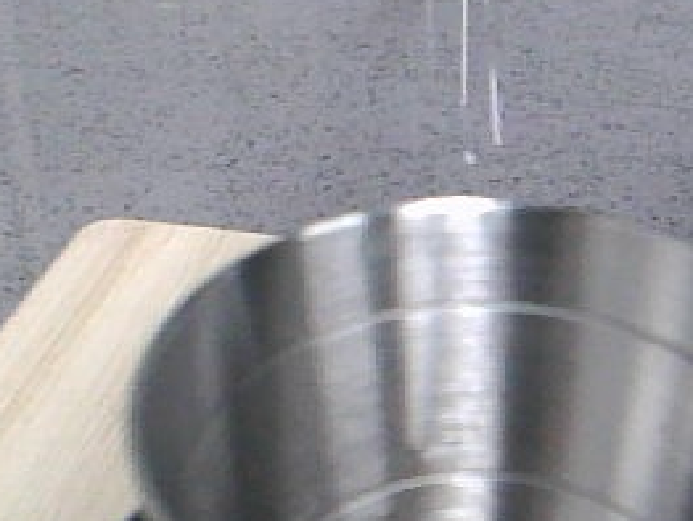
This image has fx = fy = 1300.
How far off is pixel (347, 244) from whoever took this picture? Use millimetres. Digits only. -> 108
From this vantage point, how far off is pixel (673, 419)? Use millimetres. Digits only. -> 108
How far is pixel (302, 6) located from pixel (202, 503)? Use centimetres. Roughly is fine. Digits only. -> 42
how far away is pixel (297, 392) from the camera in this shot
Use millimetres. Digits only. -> 104
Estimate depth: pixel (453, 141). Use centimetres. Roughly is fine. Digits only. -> 41
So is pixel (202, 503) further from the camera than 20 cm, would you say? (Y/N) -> N
